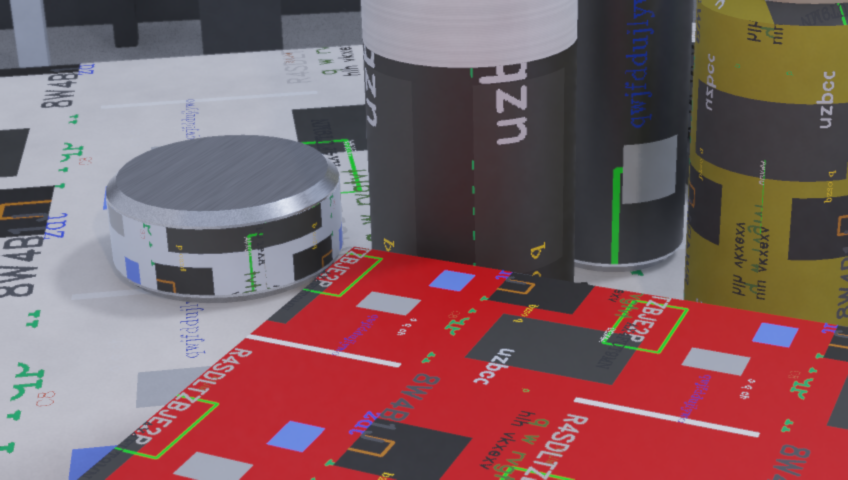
In terms of depth, which comes first from the camera: the can at 225,218 or point 789,328? point 789,328
From the camera, how far is point 511,119? approximately 0.42m
Is point 203,219 located more distant from the camera compared to point 480,305? Answer yes or no. yes
Can you tell how far point 737,194 is from the camera? approximately 0.45m
For this image, determine the depth of point 162,477. approximately 0.32m
